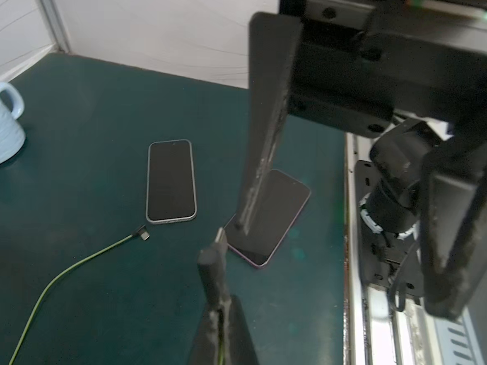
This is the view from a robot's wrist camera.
The phone at (169, 178) measures 7 cm across.
The distance from the camera to the phone at (169, 178) is 44 cm.
